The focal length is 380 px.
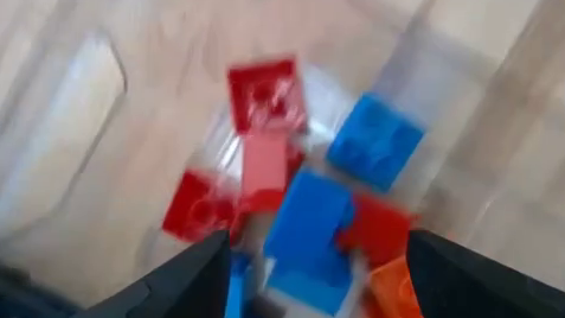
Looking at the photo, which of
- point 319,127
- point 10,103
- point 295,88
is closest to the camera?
point 295,88

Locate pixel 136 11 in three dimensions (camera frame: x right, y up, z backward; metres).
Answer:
(-0.077, 0.077, -0.205)

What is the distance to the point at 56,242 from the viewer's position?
0.210 m

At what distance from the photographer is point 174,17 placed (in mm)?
202

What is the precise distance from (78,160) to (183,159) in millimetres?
60

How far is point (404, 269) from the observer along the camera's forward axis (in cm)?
15.6

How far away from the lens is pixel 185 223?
0.176 m

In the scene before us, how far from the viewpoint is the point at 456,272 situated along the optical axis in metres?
0.077

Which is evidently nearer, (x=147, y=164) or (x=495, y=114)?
(x=495, y=114)

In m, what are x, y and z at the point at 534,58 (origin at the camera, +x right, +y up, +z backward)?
(0.117, 0.046, -0.180)

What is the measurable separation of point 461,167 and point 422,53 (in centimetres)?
5.7

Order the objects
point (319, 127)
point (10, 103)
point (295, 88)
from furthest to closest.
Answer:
point (10, 103) → point (319, 127) → point (295, 88)

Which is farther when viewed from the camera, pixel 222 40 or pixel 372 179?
pixel 222 40

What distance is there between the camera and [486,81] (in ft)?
0.598

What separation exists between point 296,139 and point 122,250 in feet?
0.379

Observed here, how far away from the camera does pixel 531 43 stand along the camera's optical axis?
180mm

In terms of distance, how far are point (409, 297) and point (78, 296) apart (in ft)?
0.574

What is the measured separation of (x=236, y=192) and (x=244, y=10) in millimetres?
92

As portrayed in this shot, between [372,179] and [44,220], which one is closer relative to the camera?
[372,179]

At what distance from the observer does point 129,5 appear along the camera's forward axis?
0.675 feet

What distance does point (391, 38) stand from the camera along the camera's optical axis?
188mm

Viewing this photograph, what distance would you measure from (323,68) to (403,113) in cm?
4.4

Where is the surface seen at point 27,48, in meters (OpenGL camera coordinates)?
(-0.141, 0.061, -0.213)
